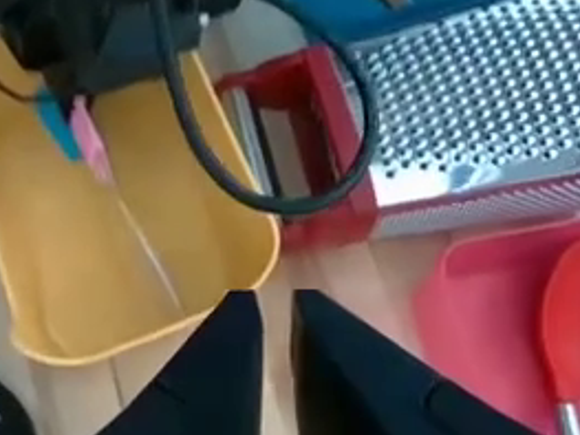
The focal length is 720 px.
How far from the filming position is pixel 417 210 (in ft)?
1.33

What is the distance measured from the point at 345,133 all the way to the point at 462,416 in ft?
1.09

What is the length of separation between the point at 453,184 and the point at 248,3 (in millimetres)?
215

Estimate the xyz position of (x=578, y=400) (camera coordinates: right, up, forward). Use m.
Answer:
(0.172, -0.110, 0.450)

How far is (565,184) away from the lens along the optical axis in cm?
41.6

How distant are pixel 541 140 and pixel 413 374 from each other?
0.36 m

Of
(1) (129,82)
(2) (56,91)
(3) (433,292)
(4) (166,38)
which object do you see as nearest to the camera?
(4) (166,38)

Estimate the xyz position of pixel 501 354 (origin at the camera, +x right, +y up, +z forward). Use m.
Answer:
(0.129, -0.084, 0.458)

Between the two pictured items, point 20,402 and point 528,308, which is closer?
point 20,402

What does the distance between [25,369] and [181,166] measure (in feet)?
0.51

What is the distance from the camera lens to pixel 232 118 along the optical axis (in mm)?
426

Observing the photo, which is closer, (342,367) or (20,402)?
(342,367)

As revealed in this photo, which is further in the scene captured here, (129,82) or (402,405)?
(129,82)

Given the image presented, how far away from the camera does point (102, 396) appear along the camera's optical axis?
0.40 m

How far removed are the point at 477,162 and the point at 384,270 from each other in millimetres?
100

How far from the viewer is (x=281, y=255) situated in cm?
45.2

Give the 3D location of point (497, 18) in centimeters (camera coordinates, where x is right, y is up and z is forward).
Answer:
(11.8, 11.5, 42.6)

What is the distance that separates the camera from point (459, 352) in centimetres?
39.4

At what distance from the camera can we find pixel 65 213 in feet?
1.40

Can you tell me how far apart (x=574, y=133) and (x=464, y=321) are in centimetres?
13.1

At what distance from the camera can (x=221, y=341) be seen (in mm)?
85

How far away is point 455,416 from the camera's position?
6.9cm

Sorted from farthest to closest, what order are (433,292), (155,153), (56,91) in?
(155,153) > (433,292) > (56,91)
